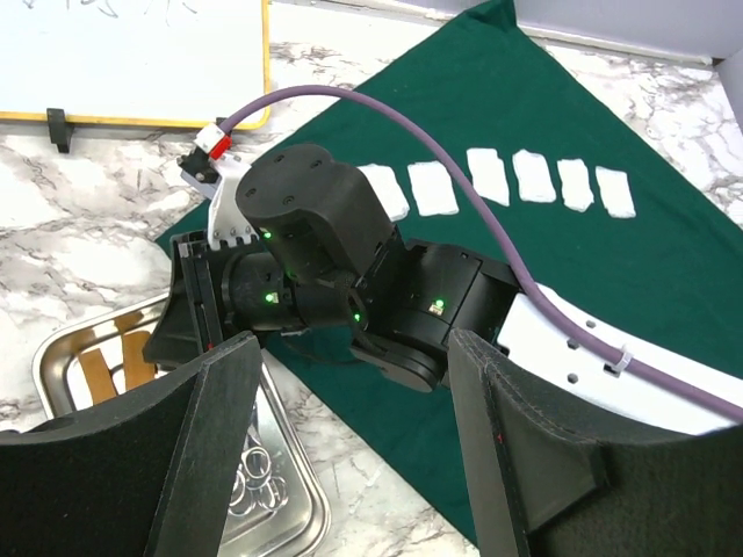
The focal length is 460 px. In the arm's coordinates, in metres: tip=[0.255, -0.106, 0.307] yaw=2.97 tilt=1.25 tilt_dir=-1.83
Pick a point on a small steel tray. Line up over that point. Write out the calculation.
Small steel tray: at (293, 530)
Going straight down, the gripper lands at: (286, 415)
Offset right in the picture: about 0.013 m
Offset up in the picture: about -0.096 m
Picture right, in the arm's axes = (cos(yaw), sin(yaw)) = (cos(2.97), sin(2.97)) = (-0.985, 0.171)
Picture up, in the arm's axes = (-sin(yaw), cos(yaw)) = (-0.171, -0.985)
Move = offset right * picture right + offset up * picture up = 0.013 * (-0.985, 0.171) + (-0.096) * (-0.171, -0.985) = (0.004, 0.097) m
New position = tip + move = (0.255, -0.106) + (0.004, 0.097) = (0.259, -0.009) m
Length of the move = sqrt(0.004^2 + 0.097^2) = 0.097 m
Already lined up (within 0.02 m)? 0.097 >= 0.02, so no
